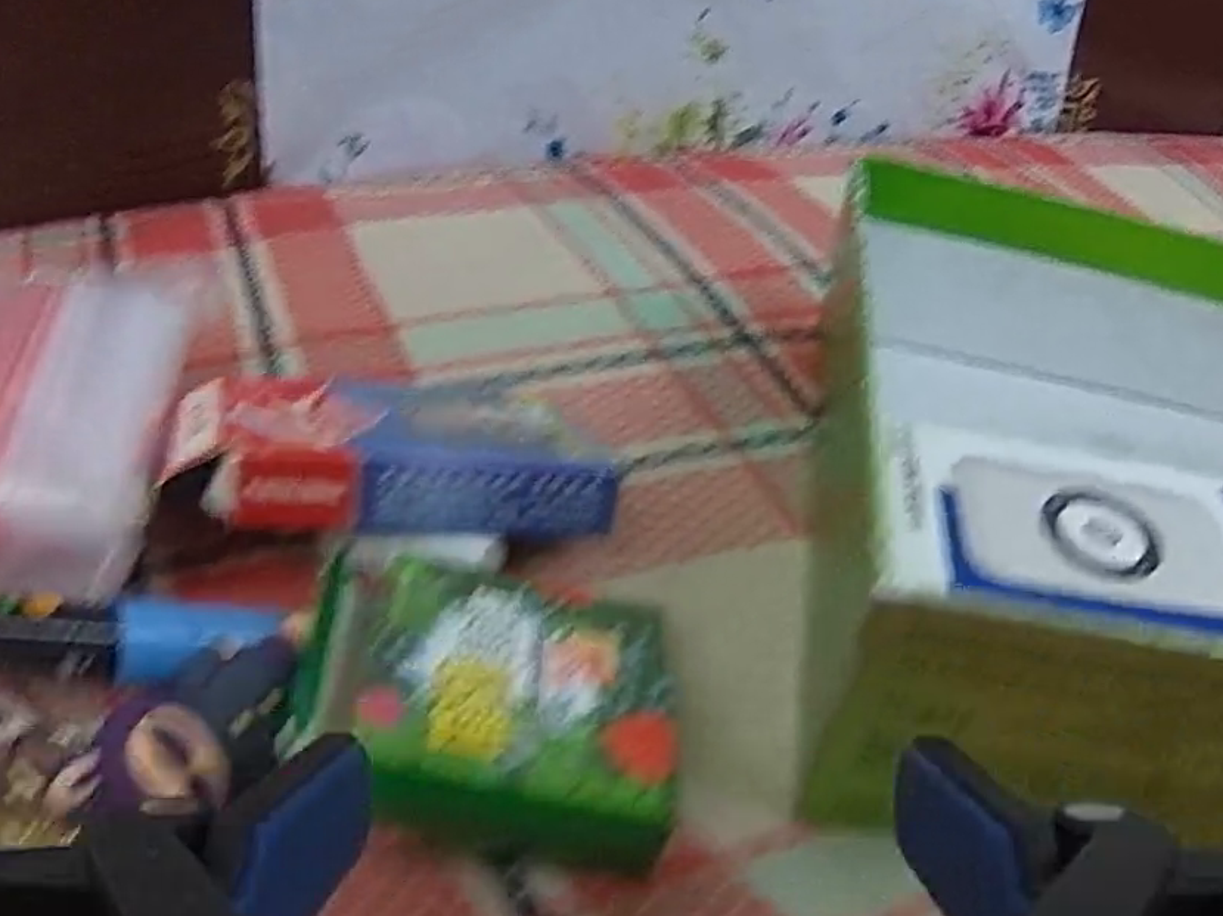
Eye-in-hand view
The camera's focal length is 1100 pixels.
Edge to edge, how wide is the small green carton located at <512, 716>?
6.5 cm

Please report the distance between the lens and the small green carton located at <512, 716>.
Looks like 19.6 cm.

